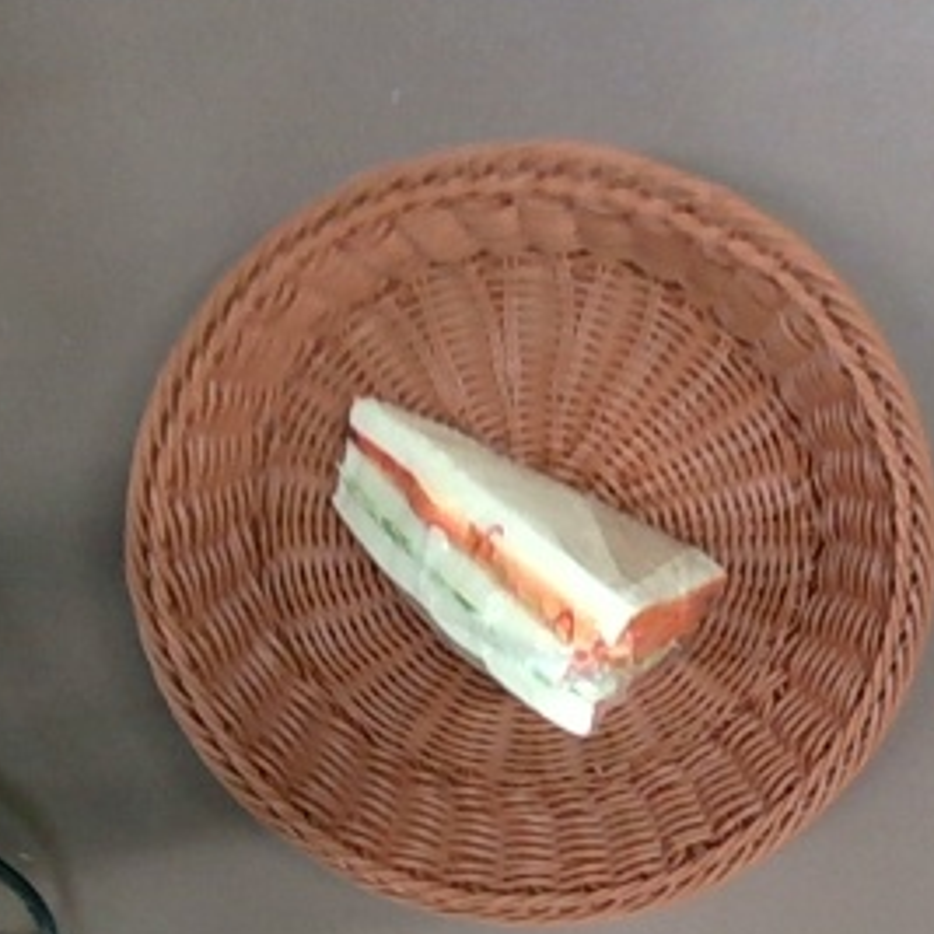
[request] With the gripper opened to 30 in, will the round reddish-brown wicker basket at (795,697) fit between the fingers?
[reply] Yes.
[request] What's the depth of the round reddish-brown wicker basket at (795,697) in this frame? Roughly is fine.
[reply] 54 cm.
